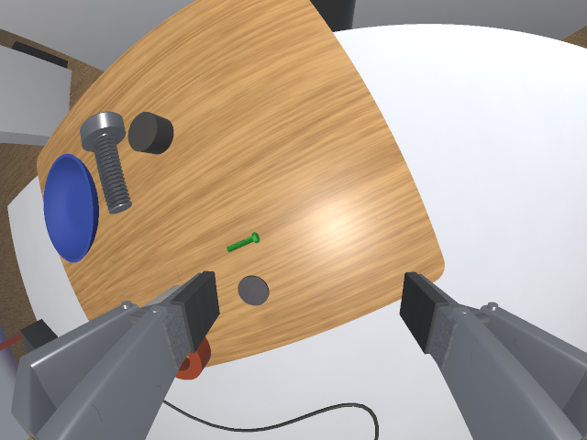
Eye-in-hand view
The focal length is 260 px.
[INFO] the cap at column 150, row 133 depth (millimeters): 144
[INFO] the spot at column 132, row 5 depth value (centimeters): 30.3
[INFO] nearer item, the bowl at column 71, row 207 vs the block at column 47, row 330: bowl
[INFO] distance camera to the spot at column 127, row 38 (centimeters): 39.6
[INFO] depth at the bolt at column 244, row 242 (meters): 0.161
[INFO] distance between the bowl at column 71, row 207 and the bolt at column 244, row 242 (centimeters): 19.1
